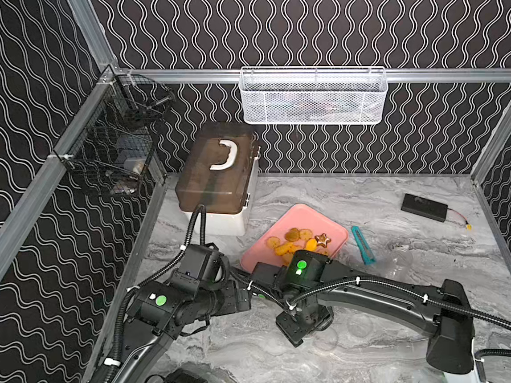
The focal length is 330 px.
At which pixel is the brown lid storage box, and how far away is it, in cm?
(219, 169), 96.3 cm
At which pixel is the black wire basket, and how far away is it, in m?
(110, 144), 0.956 m
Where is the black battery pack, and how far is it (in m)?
(415, 205), 1.120 m
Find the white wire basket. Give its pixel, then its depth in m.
(299, 91), 0.608 m
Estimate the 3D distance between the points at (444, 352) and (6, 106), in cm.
84.0
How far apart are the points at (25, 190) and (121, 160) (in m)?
0.234
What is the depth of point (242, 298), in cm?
66.9
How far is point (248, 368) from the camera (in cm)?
81.9
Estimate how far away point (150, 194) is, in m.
1.212
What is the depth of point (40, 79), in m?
0.690
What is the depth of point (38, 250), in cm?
68.8
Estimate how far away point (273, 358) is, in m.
0.833
